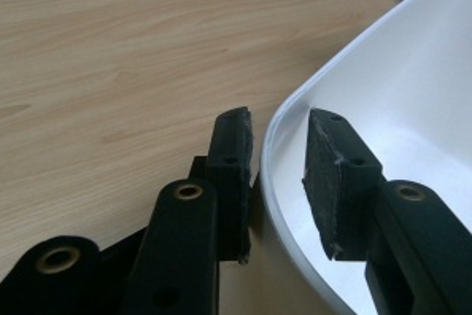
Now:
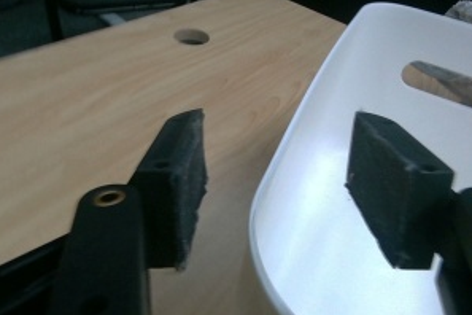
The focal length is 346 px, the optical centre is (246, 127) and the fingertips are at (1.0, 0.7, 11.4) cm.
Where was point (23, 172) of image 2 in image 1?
[79, 71]
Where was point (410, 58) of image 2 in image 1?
out of view
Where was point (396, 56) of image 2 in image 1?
out of view
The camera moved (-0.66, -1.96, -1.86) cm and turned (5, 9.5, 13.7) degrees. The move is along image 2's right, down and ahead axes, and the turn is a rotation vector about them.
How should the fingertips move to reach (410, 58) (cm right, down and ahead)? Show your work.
Match in image 1: out of view, so can't triangulate
Depth by eye ≈ 28.2 cm
Right of the camera ≈ 13.5 cm
Down from the camera ≈ -5.7 cm
From the fingertips = (right, down, depth) − fingertips = (13.5, -5.7, 28.2) − (1.0, 0.7, 11.4) = (12.5, -6.4, 16.8) cm
Would the fingertips close on that exact spot? no
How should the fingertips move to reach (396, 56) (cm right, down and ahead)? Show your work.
Match in image 1: out of view, so can't triangulate
Depth by eye ≈ 28.3 cm
Right of the camera = (x − centre x) × depth / focal length = (396 − 246) × 28.3 / 346 = 12.3 cm
Down from the camera = (y − centre y) × depth / focal length = (56 − 127) × 28.3 / 346 = -5.8 cm
From the fingertips = (right, down, depth) − fingertips = (12.3, -5.8, 28.3) − (1.0, 0.7, 11.4) = (11.3, -6.5, 16.9) cm
Would the fingertips close on that exact spot? no
